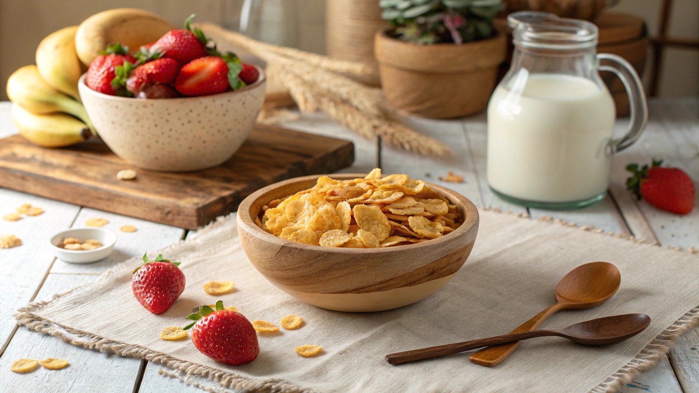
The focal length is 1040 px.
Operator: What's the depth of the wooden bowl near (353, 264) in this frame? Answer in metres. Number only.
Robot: 0.636
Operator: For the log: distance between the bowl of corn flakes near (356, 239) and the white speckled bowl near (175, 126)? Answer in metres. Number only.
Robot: 0.278
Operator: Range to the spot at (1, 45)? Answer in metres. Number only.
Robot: 1.432
